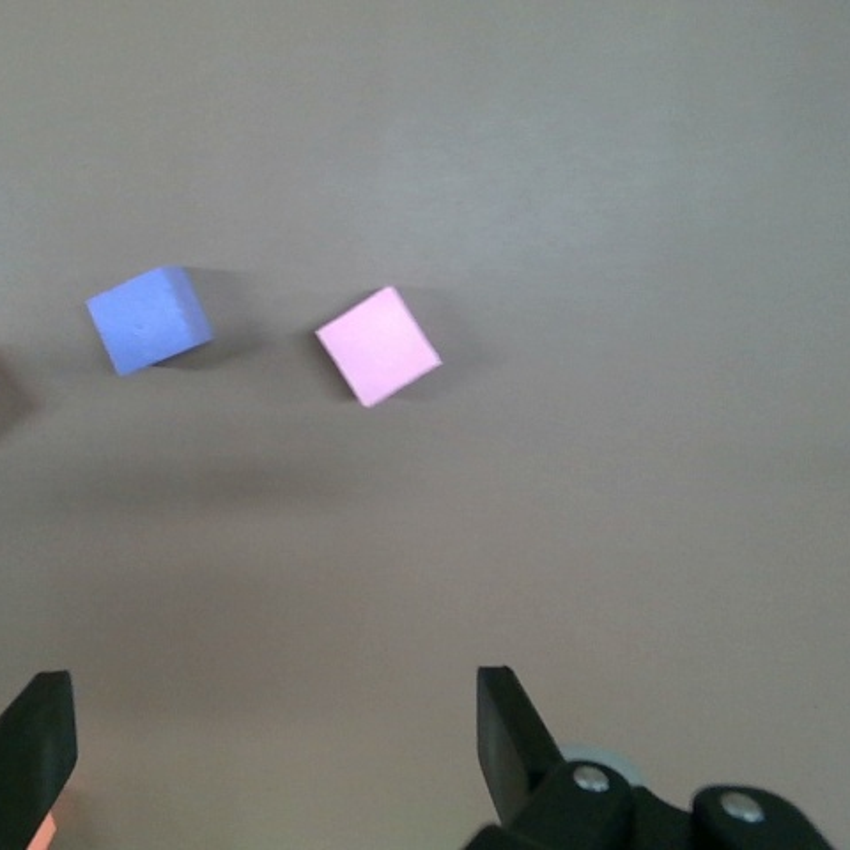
Q1. The pink matte cube located at (376, 344) is to the right of the end effector, true?
A1. yes

Q2. To have my jaws aim straight at the pink matte cube located at (376, 344), which way in my camera view: up or down?
A2. up

Q3. If the gripper moves 20 centimeters in the direction it points, is it still short of the pink matte cube located at (376, 344), or not?
A3. yes

